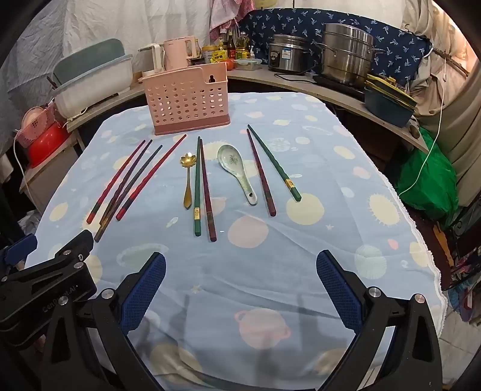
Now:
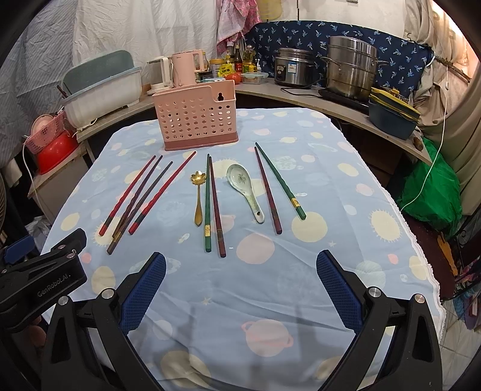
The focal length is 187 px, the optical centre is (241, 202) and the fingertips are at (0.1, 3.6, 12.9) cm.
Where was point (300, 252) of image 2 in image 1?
[296, 235]
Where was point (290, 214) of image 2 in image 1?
[284, 196]
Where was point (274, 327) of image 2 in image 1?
[269, 317]
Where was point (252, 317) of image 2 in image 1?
[246, 306]
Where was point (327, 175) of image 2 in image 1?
[323, 157]
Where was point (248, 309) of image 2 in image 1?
[241, 297]
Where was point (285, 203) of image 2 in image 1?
[279, 184]
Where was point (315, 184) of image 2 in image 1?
[310, 166]
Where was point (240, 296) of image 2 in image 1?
[232, 283]
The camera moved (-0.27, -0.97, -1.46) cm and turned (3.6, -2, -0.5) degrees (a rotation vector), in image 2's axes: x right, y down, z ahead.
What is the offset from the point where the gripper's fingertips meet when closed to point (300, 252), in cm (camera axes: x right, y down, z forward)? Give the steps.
Same point in image 1: (296, 235)
Lens distortion: small
Without the rotation = (296, 235) rotated by (-3.6, 2, 0.5) degrees = (304, 248)
Disparity in x = 304 − 300 = 4 px, too small to triangulate
Estimated depth ≈ 21.9 cm
Right of the camera ≈ 7.3 cm
Down from the camera ≈ 6.2 cm
From the fingertips = (right, down, depth) − fingertips = (7.3, 6.2, 21.9) − (0.1, 3.6, 12.9) = (7.2, 2.6, 9.0) cm
Is that point where the fingertips would close? no
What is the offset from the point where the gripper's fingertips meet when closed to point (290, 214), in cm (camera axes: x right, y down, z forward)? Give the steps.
Same point in image 1: (284, 196)
Lens distortion: small
Without the rotation = (284, 196) rotated by (-3.6, 2, 0.5) degrees = (291, 208)
Disparity in y = 208 − 214 = -6 px, too small to triangulate
Estimated depth ≈ 26.7 cm
Right of the camera = (x − centre x) × depth ÷ focal length = (290 − 241) × 26.7 ÷ 187 = 7.0 cm
Down from the camera = (y − centre y) × depth ÷ focal length = (214 − 202) × 26.7 ÷ 187 = 1.7 cm
From the fingertips = (right, down, depth) − fingertips = (7.0, 1.7, 26.7) − (0.1, 3.6, 12.9) = (6.9, -1.9, 13.8) cm
Is that point where the fingertips would close? no
